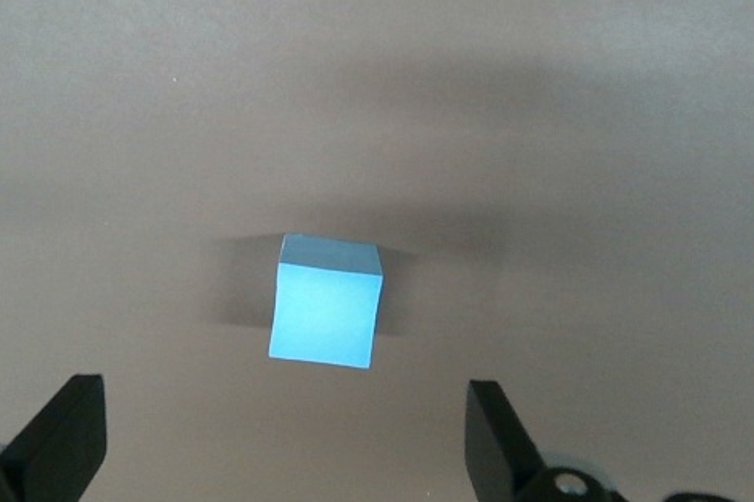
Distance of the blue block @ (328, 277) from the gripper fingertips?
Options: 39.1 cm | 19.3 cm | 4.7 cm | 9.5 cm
19.3 cm
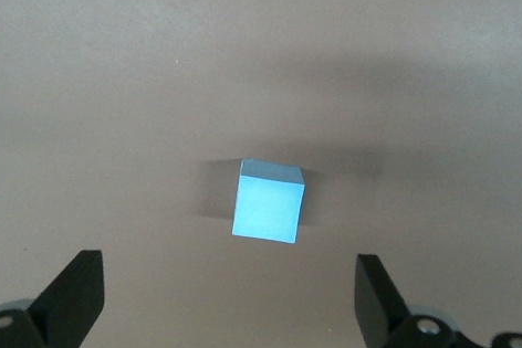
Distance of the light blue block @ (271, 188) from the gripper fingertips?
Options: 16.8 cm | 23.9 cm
23.9 cm
